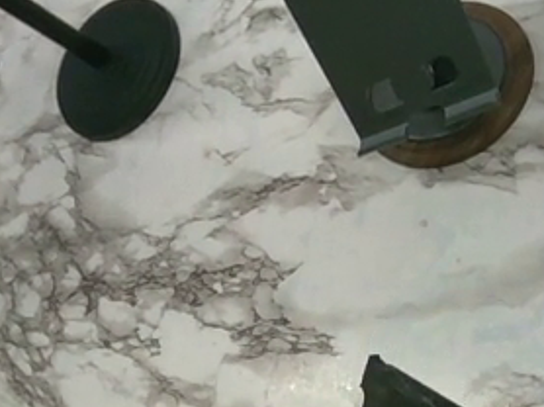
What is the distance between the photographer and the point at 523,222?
388mm

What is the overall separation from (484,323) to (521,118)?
0.105 metres

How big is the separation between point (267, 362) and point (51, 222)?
0.228 m

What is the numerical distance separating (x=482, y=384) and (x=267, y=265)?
142 mm

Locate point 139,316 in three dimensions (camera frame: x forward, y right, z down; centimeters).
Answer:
(49.4, -8.7, 7.4)

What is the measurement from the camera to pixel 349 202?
1.450 feet

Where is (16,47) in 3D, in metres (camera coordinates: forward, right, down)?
(0.672, -0.226, -0.138)

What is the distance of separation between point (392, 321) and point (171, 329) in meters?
0.146

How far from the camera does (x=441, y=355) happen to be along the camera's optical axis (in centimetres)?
38.5

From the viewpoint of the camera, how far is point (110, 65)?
1.848 feet

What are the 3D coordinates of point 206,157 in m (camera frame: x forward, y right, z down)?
(0.509, -0.044, -0.030)

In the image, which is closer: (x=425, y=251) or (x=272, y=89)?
(x=425, y=251)

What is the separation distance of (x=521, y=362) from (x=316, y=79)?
0.210 m

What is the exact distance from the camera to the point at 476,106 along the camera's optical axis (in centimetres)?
36.8

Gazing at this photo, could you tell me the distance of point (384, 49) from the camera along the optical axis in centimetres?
37.0

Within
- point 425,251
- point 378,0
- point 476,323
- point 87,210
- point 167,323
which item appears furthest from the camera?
point 87,210

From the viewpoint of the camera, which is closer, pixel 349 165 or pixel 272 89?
pixel 349 165

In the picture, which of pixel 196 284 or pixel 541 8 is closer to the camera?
pixel 541 8

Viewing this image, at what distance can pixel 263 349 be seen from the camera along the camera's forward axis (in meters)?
0.438

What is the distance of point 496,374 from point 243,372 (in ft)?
0.462

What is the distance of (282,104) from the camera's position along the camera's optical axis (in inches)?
19.32

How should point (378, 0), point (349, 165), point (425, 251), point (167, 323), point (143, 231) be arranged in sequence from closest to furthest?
point (378, 0) → point (425, 251) → point (349, 165) → point (167, 323) → point (143, 231)

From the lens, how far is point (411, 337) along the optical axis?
396 millimetres
